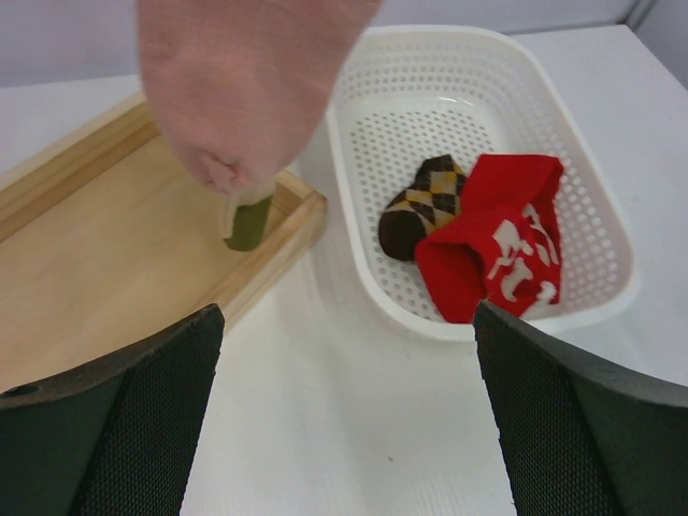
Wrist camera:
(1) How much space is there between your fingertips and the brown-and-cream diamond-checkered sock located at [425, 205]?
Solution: Approximately 28.4 centimetres
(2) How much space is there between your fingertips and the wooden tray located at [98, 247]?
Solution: Approximately 33.8 centimetres
